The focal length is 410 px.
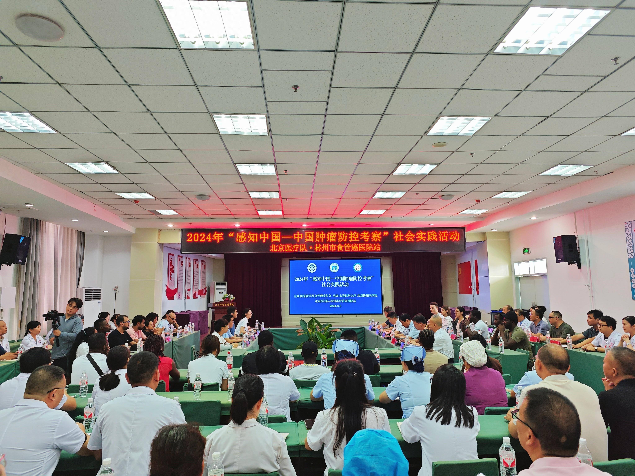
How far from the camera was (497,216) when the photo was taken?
10.0 m

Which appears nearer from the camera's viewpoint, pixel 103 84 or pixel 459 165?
pixel 103 84

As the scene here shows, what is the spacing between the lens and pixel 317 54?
333 centimetres

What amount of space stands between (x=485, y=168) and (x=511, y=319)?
2.54 m

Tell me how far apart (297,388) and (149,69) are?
326 centimetres

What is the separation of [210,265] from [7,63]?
1273 centimetres

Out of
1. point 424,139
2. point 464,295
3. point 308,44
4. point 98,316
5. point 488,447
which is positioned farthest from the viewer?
point 464,295

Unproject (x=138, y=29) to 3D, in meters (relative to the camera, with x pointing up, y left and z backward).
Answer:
(1.54, 1.32, -2.98)

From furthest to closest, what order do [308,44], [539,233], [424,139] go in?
[539,233] → [424,139] → [308,44]

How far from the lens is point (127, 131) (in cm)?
484

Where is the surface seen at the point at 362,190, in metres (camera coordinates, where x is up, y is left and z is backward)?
(0.90, -0.85, -7.72)

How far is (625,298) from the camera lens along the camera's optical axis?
7.30m

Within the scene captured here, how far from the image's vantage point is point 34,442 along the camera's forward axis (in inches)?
82.1

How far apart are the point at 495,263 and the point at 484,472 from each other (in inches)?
404

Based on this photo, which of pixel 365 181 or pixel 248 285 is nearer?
pixel 365 181

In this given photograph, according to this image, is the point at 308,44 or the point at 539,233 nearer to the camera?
the point at 308,44

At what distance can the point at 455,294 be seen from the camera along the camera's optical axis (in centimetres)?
1472

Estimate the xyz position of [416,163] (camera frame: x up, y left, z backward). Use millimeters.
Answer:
(1128, -1492, -6145)

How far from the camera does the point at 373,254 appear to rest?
12.5 meters

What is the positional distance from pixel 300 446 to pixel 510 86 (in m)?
3.63

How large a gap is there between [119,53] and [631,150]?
6.40 meters

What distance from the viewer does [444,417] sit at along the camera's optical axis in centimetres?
228

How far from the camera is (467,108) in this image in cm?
435
